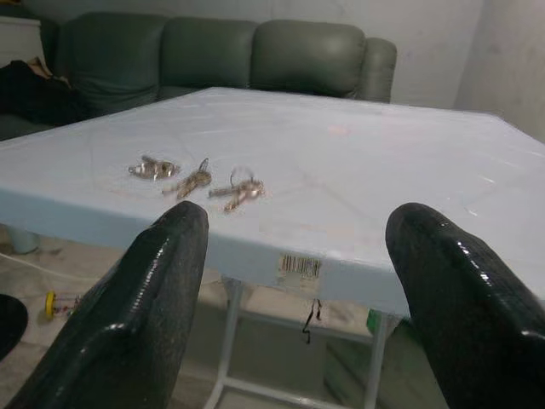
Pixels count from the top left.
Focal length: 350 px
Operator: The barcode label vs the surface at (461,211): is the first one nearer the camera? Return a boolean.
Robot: true
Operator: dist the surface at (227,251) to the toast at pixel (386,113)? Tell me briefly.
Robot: I can't find the toast in this picture.
